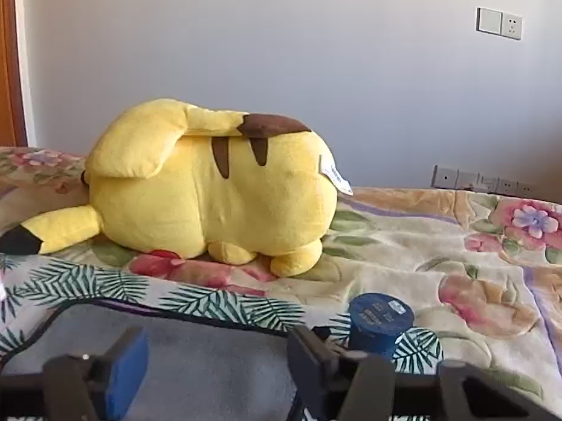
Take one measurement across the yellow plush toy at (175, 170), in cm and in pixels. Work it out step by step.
Physical size ≈ 22.1 cm
Endpoints: (169, 251), (181, 102)
Size in pixels = √((181 − 169)² + (251 − 102)²) = 149 px
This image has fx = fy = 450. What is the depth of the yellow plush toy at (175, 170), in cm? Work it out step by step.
Distance = focal length × physical size ÷ size in pixels = 450 × 22.1 ÷ 149 = 66.7 cm
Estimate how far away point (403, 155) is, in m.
1.499
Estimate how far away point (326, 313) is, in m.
0.524
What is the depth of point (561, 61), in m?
1.138
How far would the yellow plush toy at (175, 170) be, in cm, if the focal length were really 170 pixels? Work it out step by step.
Distance = focal length × physical size ÷ size in pixels = 170 × 22.1 ÷ 149 = 25.2 cm
